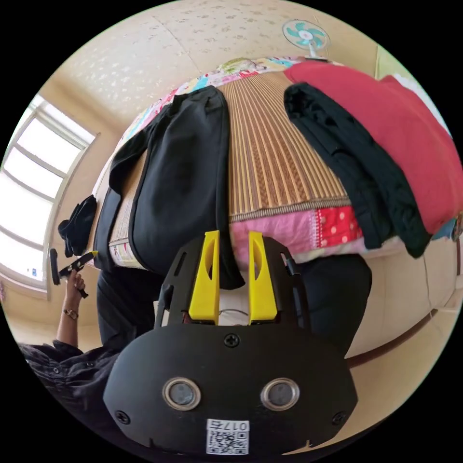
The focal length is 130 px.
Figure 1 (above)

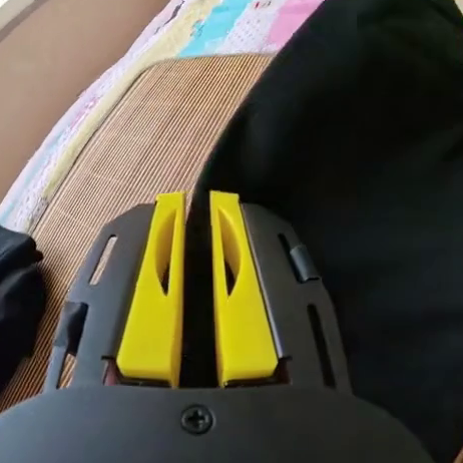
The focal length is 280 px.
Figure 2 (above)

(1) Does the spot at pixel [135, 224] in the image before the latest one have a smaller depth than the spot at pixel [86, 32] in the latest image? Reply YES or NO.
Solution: YES
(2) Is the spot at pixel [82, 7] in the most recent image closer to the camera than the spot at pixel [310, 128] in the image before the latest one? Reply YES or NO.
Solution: NO
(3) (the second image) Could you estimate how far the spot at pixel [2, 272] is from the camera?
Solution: 27.5 cm
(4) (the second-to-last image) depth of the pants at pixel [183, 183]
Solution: 21.2 cm
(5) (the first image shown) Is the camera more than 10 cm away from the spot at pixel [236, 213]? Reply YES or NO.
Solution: YES
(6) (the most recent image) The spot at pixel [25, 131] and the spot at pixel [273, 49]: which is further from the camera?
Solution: the spot at pixel [25, 131]
